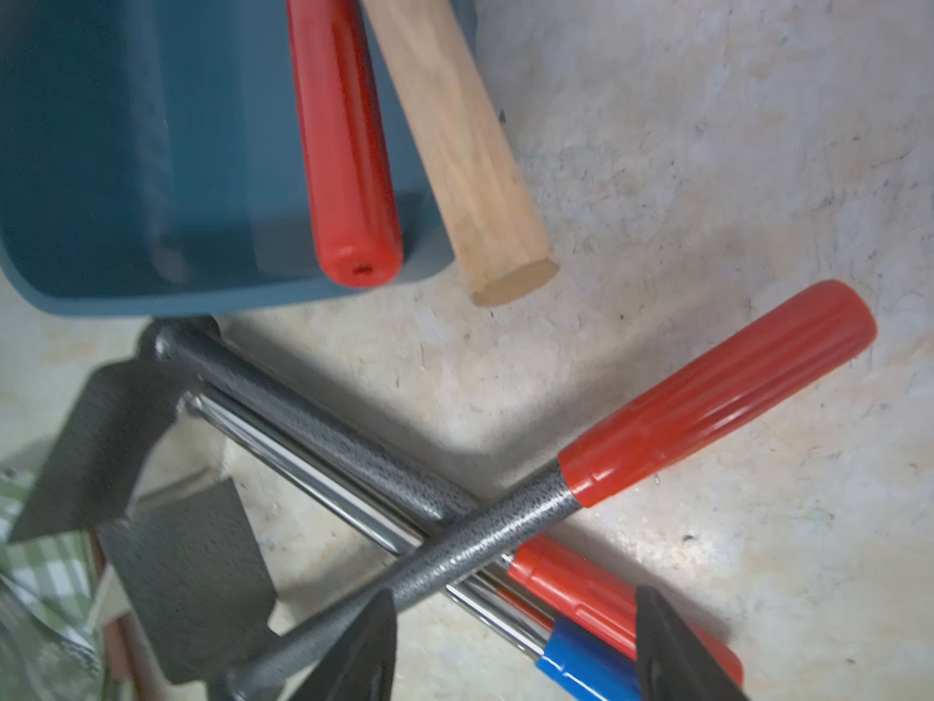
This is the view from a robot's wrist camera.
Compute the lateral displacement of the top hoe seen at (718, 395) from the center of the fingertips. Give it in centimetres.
right by 6.4 cm
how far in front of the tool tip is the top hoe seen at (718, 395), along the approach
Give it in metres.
~0.050 m
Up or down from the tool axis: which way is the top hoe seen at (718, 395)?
up
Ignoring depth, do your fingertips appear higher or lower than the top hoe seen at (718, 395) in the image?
lower
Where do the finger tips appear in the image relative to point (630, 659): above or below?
above
